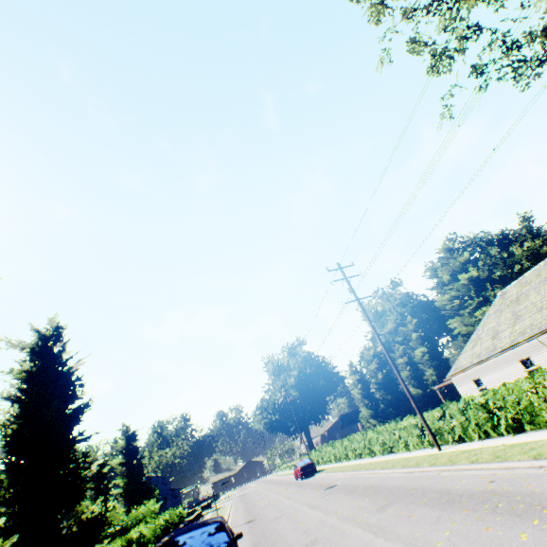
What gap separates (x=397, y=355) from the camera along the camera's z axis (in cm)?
5367

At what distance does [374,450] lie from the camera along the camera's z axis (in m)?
23.7

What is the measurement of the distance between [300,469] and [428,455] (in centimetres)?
2040

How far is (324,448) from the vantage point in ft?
120

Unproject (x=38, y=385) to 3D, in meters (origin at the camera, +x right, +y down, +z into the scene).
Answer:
(-9.18, 4.42, 11.88)

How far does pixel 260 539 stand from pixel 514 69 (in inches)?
851

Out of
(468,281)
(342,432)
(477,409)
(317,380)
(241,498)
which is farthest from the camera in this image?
(342,432)

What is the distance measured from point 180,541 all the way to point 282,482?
124 feet

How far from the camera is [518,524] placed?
5.25m

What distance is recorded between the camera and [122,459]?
4761cm

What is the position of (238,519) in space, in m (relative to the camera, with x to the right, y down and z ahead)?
(-2.48, 17.46, 21.24)

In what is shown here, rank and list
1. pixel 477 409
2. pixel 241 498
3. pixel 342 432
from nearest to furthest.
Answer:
pixel 477 409
pixel 241 498
pixel 342 432

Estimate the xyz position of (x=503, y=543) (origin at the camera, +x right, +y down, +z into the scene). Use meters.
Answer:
(3.78, 4.44, 4.85)

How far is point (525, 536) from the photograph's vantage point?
479 centimetres

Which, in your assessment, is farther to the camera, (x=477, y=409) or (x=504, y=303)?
(x=504, y=303)

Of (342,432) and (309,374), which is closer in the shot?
(309,374)

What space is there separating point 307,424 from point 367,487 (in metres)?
52.7

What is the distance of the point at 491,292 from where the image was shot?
1807 inches

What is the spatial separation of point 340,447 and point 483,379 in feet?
51.1

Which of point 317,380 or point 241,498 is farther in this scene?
point 317,380

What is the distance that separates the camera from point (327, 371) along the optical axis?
69.7m

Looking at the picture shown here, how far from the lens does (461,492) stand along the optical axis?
807cm

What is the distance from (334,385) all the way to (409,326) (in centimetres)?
2647
